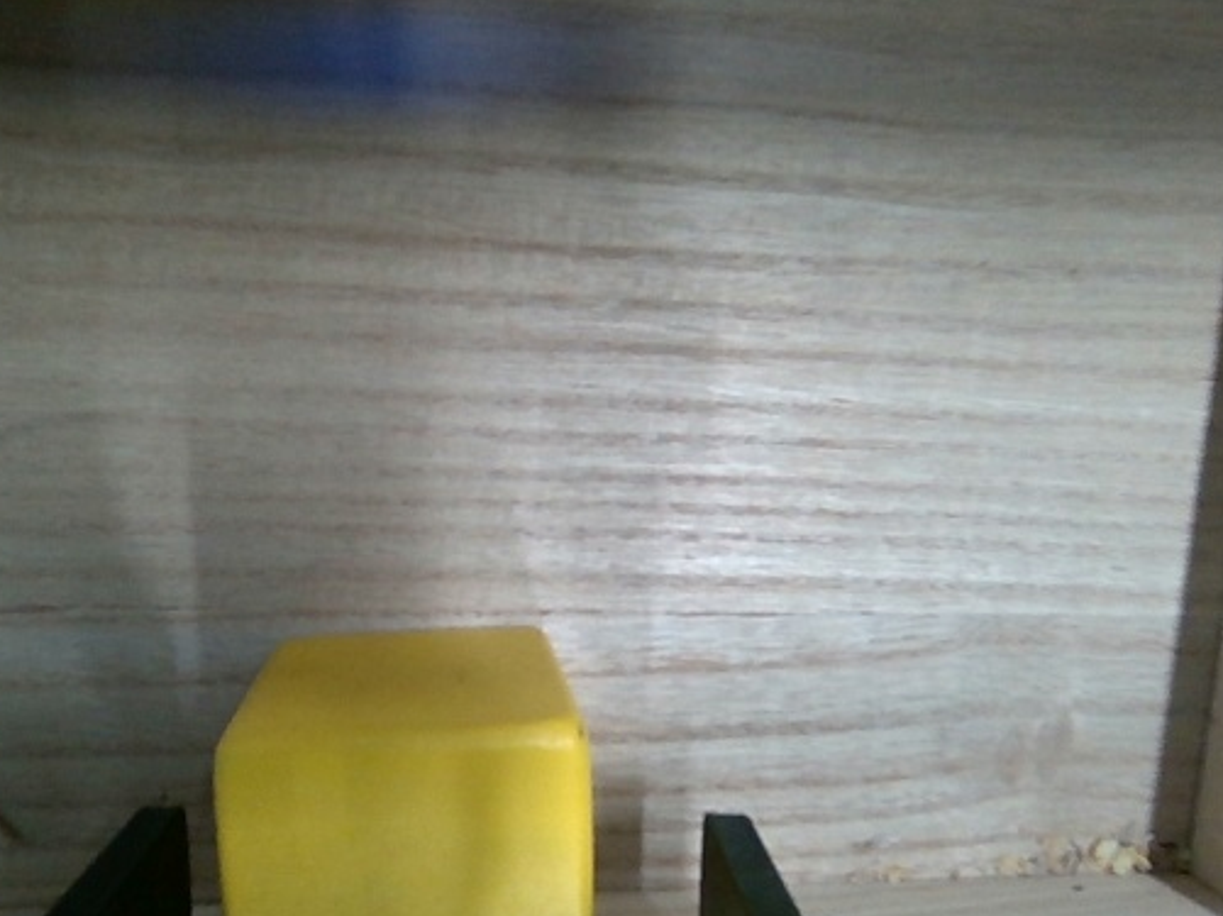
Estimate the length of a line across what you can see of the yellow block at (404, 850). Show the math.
Actual size: about 4.8 cm
Endpoints: (220, 863), (592, 838)
Apparent size = sqrt((592 - 220)^2 + (863 - 838)^2) = 373 px
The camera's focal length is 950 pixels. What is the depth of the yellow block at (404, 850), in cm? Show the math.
Depth = focal length * actual size / apparent size = 950 * 4.8 / 373 = 12.2 cm
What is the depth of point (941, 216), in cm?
16.8
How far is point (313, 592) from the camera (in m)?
0.169
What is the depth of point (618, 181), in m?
0.163
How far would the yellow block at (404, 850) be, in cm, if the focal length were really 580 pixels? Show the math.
Depth = focal length * actual size / apparent size = 580 * 4.8 / 373 = 7.5 cm
